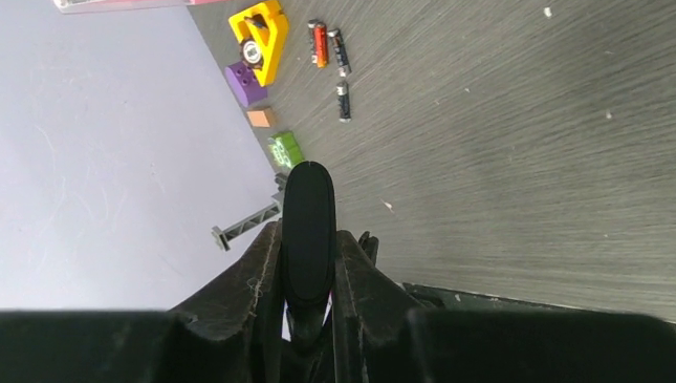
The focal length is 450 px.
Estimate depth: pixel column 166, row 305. Roughly 0.752 m from the viewpoint.
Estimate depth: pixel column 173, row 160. Roughly 0.781 m from the viewpoint.
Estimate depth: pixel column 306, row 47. Roughly 0.472 m from the viewpoint.
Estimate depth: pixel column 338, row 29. Roughly 0.405 m from the viewpoint.
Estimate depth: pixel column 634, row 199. Roughly 0.250 m from the viewpoint.
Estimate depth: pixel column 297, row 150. Roughly 0.625 m from the viewpoint.
